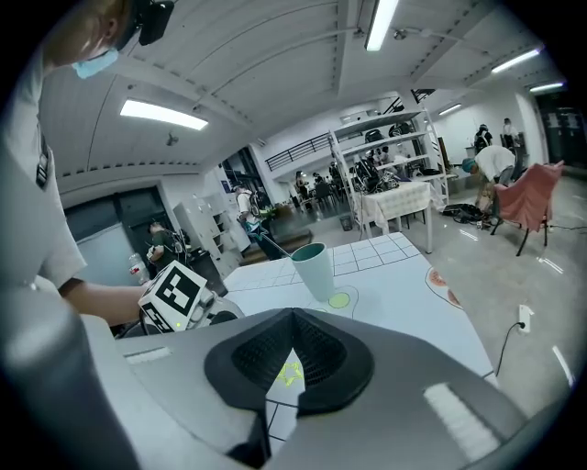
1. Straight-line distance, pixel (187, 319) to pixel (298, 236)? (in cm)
309.5 cm
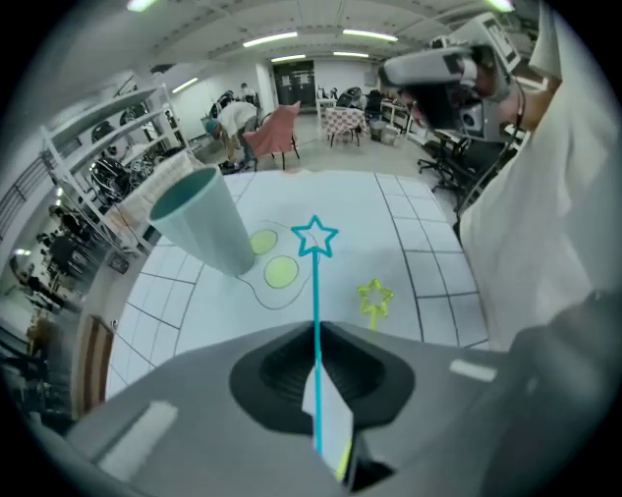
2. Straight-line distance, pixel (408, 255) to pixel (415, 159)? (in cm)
331.5 cm
